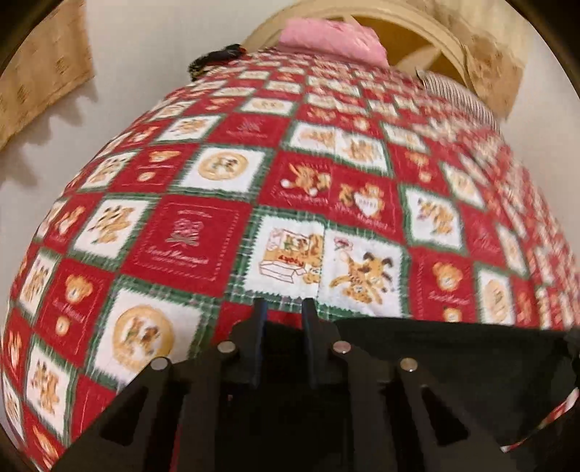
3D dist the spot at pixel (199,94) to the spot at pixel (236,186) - 33.1 cm.
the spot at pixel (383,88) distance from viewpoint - 57.1 cm.
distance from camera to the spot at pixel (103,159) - 23.3 cm.
